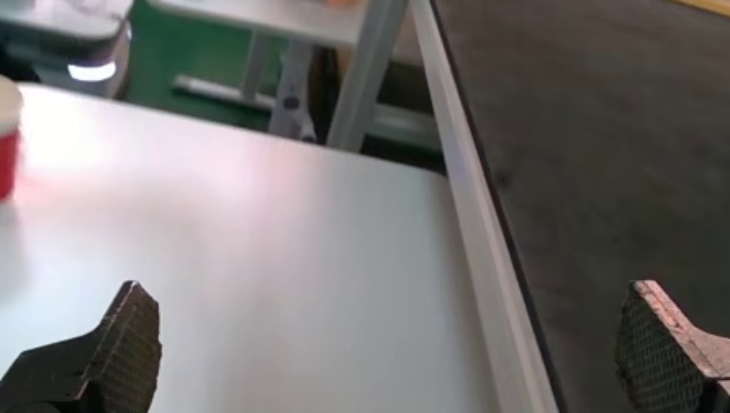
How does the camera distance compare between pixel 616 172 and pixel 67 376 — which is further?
pixel 616 172

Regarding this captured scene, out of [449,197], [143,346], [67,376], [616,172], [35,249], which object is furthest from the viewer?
[449,197]

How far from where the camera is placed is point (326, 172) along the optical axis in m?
0.888

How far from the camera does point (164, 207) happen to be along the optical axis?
76.2 cm

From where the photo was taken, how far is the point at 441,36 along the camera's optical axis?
2.214 feet

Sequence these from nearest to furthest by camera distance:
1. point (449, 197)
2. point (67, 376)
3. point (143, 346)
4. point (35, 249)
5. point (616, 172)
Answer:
point (67, 376) → point (143, 346) → point (616, 172) → point (35, 249) → point (449, 197)

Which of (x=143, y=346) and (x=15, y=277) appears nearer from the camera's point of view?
(x=143, y=346)

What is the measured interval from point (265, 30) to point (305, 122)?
23.4cm

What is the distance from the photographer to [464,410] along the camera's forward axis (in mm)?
643

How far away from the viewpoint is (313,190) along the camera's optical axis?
2.799 feet

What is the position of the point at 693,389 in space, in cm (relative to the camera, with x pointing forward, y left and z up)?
(11.7, -5.4, -3.0)

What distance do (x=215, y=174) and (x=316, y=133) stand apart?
1.966 feet

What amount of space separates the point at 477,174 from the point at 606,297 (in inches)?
4.96

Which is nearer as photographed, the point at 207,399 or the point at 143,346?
the point at 143,346

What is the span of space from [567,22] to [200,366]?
20.69 inches

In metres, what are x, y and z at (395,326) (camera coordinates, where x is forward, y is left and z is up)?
(0.709, -0.030, -0.121)

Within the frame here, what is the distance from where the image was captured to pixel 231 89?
238.8cm

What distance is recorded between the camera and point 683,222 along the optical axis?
0.507m

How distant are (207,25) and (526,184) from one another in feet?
8.310

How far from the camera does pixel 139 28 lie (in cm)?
267.7

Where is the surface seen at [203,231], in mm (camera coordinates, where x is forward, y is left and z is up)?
(750, 171, -27)

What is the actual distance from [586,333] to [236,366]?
13.34 inches

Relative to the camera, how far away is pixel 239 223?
0.773m
